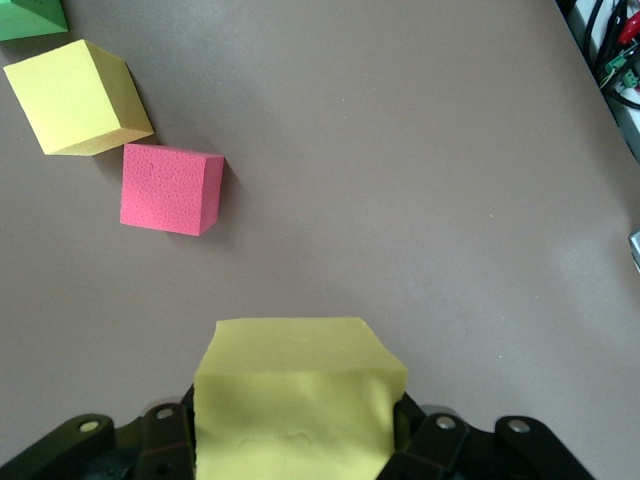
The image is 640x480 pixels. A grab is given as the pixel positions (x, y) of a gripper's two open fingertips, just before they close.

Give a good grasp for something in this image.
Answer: [[161, 234], [194, 138]]

